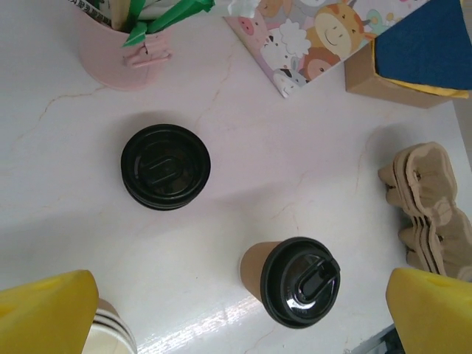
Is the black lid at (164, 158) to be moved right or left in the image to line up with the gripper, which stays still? right
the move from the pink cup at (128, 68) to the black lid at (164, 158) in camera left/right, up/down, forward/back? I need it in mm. right: 30 millimetres, down: 87 millimetres, forward: 22 millimetres
